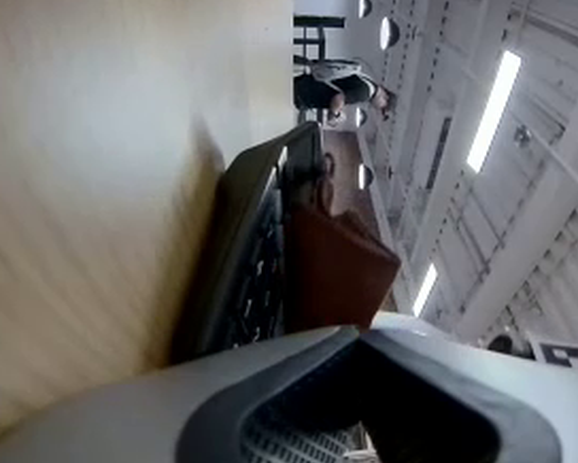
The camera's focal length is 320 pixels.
proximity winner the point at (134, 224) vs the point at (226, 88):
the point at (134, 224)
depth at the point at (423, 86):
4.240 m
the point at (222, 283) depth (from camera):
0.114 m
the point at (243, 192) depth:
0.132 m
the point at (472, 64) z-depth:
3.017 m
the point at (532, 109) depth value:
2.396 m
distance from the point at (134, 224) to the point at (243, 192):
0.061 m
real distance the point at (222, 283) to the point at (423, 86):
5.123 m
